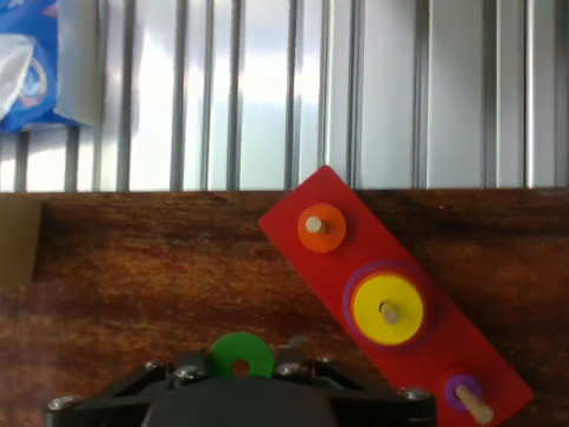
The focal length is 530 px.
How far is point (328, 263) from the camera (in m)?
0.312
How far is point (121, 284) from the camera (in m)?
0.343
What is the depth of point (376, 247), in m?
0.307
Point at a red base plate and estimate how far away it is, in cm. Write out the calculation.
Position in the image: (454, 348)
Edge pixels: (357, 343), (429, 279)
Size in the image = sqrt((429 - 357)^2 + (343 - 279)^2) = 96 px
True size: about 5.4 cm
Distance from the camera = focal length * true size / size in the image = 530 * 5.4 / 96 = 29.8 cm
